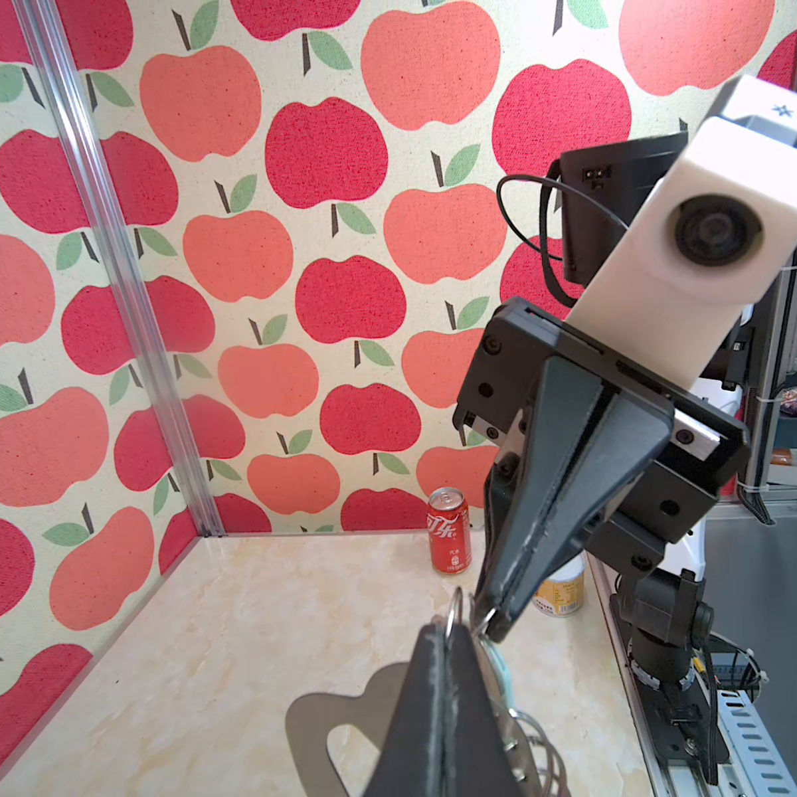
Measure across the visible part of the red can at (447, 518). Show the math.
Real span ≈ 12.8 cm
Opposite edges: (445, 487), (451, 573)
Apparent span = √((451 - 445)² + (573 - 487)²) = 86 px
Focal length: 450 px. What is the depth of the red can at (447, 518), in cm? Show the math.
Depth = focal length × real span / apparent span = 450 × 12.8 / 86 = 67.0 cm
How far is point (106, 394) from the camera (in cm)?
72.6
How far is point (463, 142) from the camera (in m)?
0.645
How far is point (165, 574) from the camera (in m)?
0.813
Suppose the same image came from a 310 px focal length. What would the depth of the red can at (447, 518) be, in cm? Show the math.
Depth = focal length × real span / apparent span = 310 × 12.8 / 86 = 46.1 cm
